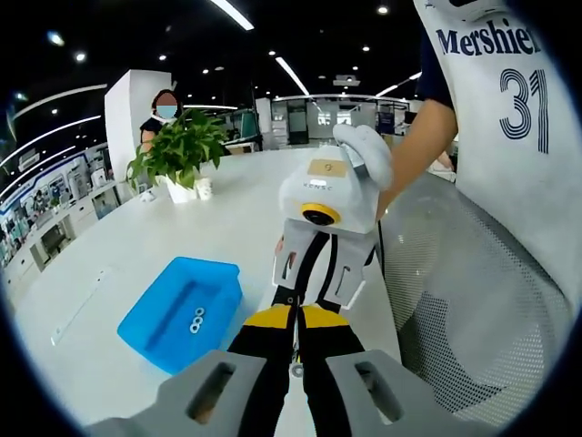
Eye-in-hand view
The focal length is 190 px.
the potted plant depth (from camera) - 48cm
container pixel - x=163, y=309
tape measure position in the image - Not visible
